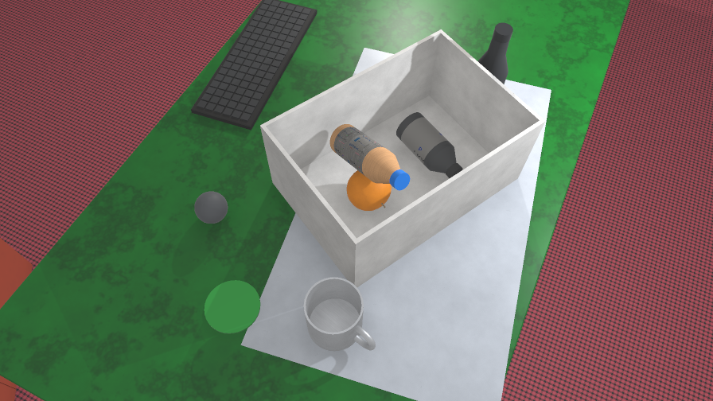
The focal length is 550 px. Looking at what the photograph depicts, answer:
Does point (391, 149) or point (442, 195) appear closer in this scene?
point (442, 195)

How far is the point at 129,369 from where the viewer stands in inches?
33.49

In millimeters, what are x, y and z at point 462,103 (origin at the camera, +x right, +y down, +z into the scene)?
(203, -184, 1053)

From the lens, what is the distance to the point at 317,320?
2.920ft

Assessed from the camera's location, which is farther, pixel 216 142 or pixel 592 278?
pixel 592 278

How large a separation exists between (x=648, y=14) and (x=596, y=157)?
83.7cm

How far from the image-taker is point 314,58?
1.193 m

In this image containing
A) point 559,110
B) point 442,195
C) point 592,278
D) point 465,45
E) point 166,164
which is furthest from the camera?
point 592,278

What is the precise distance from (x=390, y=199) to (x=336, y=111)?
18.6 cm

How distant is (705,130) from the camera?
2024 millimetres

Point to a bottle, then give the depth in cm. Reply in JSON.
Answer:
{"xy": [428, 145], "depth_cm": 100.1}

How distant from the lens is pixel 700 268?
1740mm

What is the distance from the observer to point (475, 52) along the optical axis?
1.208 meters

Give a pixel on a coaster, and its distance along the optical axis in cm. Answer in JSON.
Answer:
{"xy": [232, 307], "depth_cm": 89.9}

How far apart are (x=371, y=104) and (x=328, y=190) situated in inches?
7.05

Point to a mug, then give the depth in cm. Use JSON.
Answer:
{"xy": [336, 314], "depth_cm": 89.5}

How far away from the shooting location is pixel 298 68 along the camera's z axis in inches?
46.32

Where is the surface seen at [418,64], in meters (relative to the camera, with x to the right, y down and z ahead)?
(0.114, -0.253, 1.025)

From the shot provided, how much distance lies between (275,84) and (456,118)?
0.377 meters

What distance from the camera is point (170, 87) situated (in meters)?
2.096
